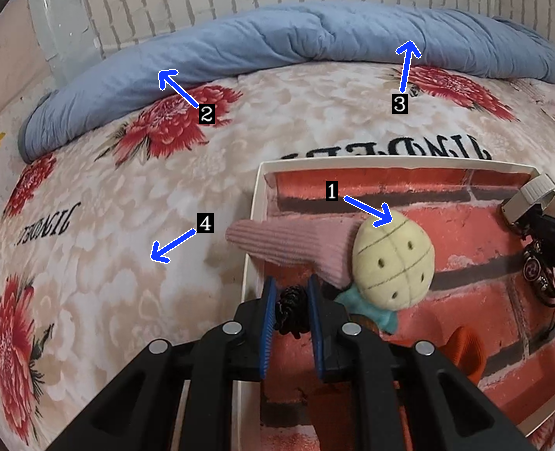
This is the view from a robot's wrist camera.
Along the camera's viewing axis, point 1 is 5 inches out.
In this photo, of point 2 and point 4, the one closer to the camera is point 4.
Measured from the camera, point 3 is 15 inches away.
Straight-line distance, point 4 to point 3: 25 inches.
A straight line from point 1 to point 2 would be 21 inches long.
